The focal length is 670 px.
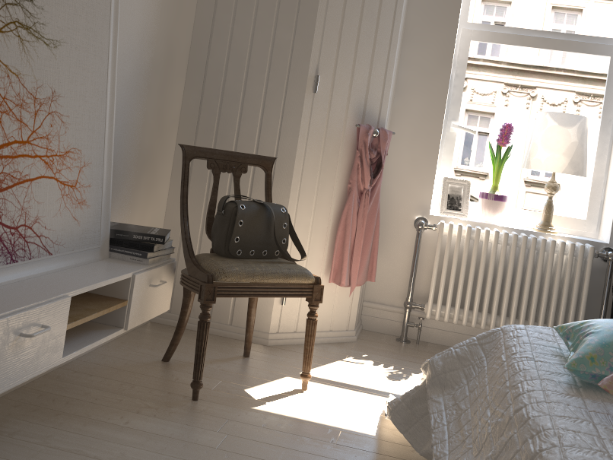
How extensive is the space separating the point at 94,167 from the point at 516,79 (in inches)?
99.2

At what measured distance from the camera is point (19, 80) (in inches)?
74.8

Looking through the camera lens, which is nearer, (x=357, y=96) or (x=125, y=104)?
(x=125, y=104)

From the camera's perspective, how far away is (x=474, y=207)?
390 cm

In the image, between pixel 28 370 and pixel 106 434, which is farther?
pixel 106 434

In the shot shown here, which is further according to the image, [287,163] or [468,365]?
[287,163]

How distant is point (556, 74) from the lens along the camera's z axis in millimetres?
3749

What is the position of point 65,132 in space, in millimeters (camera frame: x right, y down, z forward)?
(-775, -313, 2155)

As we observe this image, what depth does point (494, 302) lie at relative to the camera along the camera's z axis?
3.53 m

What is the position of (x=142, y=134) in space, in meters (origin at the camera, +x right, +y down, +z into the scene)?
(-0.72, -0.42, 2.93)

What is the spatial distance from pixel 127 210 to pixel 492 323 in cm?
193

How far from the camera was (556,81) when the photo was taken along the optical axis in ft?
12.3

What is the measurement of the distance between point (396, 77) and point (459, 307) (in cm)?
128

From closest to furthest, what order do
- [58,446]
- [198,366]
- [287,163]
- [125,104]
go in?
[58,446]
[198,366]
[125,104]
[287,163]

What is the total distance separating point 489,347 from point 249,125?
164cm

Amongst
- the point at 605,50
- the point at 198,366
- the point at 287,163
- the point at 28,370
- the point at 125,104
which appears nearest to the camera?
the point at 28,370

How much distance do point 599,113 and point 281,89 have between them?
187cm

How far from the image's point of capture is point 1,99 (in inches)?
72.2

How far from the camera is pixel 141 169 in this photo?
2986mm

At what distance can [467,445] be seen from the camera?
167 cm

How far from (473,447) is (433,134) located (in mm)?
2327

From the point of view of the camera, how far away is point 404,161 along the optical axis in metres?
3.72

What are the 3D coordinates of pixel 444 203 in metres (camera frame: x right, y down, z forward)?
(0.77, -0.15, 3.73)
